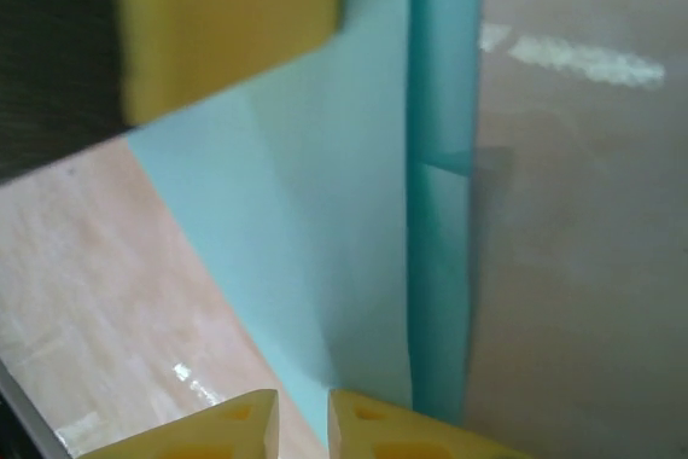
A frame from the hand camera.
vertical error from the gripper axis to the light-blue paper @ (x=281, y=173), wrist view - 1.6 inches up
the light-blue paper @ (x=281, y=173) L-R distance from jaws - 0.2 inches left
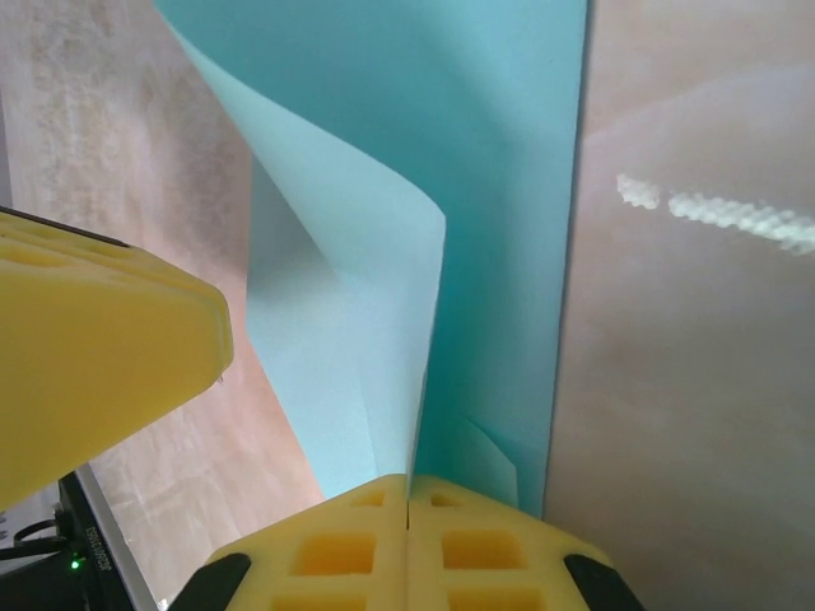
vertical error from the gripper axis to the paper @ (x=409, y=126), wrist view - 2.5 inches up
